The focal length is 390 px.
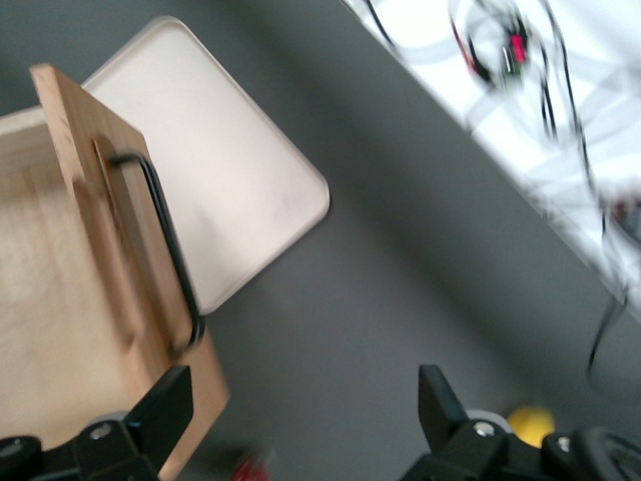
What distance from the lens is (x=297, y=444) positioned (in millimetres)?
572

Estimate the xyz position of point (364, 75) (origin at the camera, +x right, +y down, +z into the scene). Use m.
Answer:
(0.059, -0.251, 0.583)

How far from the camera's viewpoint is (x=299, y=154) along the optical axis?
584mm

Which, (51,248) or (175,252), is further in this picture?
(51,248)

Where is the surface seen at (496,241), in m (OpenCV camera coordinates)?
(0.255, 0.000, 0.573)

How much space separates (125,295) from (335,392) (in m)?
0.421

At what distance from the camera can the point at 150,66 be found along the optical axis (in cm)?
58.7

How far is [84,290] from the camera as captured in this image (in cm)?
30.6

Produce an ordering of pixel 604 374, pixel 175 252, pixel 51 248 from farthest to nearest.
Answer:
1. pixel 604 374
2. pixel 51 248
3. pixel 175 252

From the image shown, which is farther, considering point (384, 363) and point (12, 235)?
point (384, 363)

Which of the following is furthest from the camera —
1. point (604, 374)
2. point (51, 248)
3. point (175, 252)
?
point (604, 374)

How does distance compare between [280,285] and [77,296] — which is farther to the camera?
[280,285]

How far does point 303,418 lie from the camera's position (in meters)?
0.573

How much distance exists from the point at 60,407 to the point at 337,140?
458 millimetres

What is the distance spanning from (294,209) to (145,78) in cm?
30.6

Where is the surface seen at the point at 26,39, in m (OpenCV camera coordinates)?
(-0.459, -0.310, 0.589)

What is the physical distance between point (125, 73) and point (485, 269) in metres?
0.621

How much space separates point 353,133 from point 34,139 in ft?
1.322

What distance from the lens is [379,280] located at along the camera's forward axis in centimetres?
57.7

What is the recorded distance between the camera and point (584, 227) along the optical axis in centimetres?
57.1

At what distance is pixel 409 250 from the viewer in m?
0.576

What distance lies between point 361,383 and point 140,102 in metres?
0.540

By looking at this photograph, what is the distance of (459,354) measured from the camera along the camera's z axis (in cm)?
57.1
